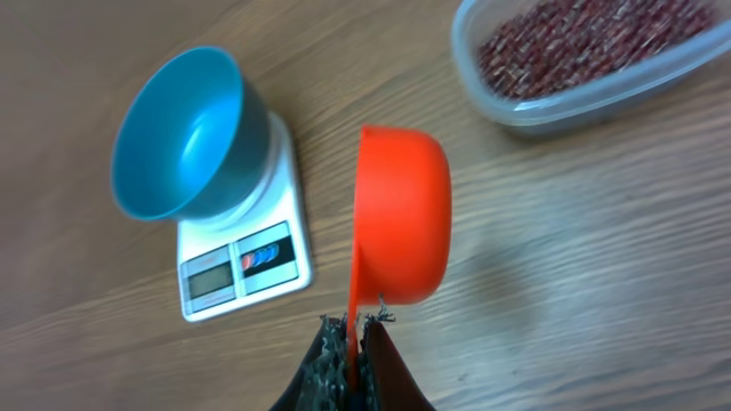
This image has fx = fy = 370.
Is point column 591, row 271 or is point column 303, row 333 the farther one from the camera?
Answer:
point column 303, row 333
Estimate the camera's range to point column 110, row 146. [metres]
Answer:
0.579 m
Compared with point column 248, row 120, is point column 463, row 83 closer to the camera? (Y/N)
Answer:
Y
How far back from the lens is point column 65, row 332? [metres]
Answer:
0.488 m
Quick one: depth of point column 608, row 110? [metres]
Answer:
0.245 m
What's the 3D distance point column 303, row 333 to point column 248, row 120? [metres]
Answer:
0.190 m
